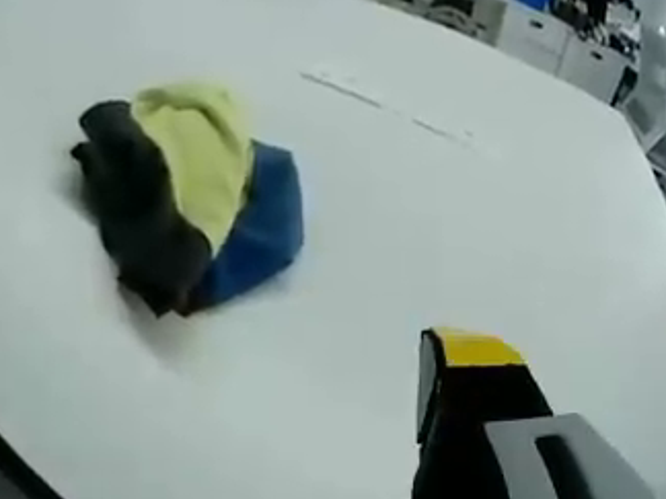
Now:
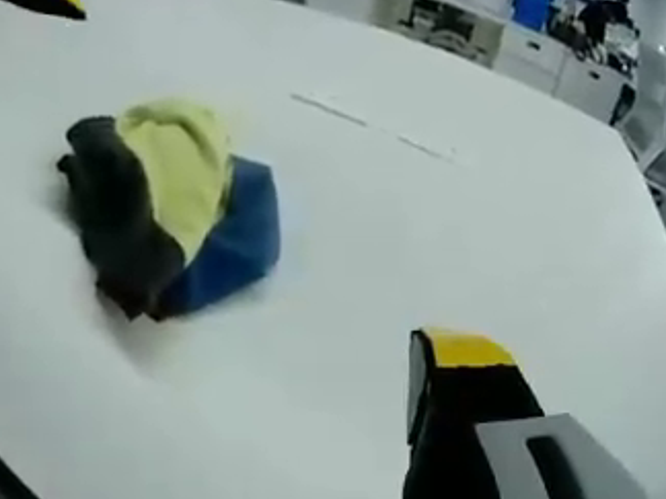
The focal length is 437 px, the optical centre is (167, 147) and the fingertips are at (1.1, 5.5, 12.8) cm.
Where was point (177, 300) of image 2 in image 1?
[204, 293]
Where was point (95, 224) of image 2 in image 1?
[113, 215]
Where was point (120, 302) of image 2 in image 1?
[143, 296]
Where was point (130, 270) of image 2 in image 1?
[153, 262]
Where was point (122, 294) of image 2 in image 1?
[144, 287]
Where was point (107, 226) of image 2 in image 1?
[127, 217]
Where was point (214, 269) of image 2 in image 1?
[240, 260]
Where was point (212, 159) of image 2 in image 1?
[234, 145]
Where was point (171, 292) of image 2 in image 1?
[200, 286]
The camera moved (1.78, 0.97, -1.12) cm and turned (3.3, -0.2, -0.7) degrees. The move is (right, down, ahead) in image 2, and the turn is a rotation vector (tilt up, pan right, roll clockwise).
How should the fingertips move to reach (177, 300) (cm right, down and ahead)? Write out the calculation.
Match in image 1: (204, 293)
Lens distortion: small
With the camera's turn undone = (204, 293) rotated by (-3.3, 0.2, 0.7) degrees = (204, 322)
Parallax in x = 204 - 177 = 27 px
Pixels from centre = 204 - 167 = 37 px
Depth = (focal length * move right - pixels from centre * move ahead) / parallax = (437 * 1.78 - 37 * (-1.12)) / 27 = (777.86 - (-41.44)) / 27 = 819.3 / 27 = 30.3 cm
Right of the camera ≈ 0.8 cm
Down from the camera ≈ 11.1 cm
From the fingertips = (right, down, depth) - fingertips = (0.8, 11.1, 30.3) - (1.1, 5.5, 12.8) = (-0.3, 5.6, 17.5) cm
Is that point where the fingertips would close? no
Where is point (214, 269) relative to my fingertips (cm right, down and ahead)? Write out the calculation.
Match in image 1: (240, 260)
Lens distortion: small
With the camera's turn undone = (240, 260) rotated by (-3.3, 0.2, 0.7) degrees = (241, 288)
Parallax in x = 241 - 214 = 27 px
Pixels from centre = 241 - 167 = 74 px
Depth = (focal length * move right - pixels from centre * move ahead) / parallax = (437 * 1.78 - 74 * (-1.12)) / 27 = (777.86 - (-82.88)) / 27 = 860.74 / 27 = 31.9 cm
Right of the camera ≈ 3.6 cm
Down from the camera ≈ 9.2 cm
From the fingertips = (right, down, depth) - fingertips = (3.6, 9.2, 31.9) - (1.1, 5.5, 12.8) = (2.5, 3.7, 19.1) cm
Is that point where the fingertips would close? no
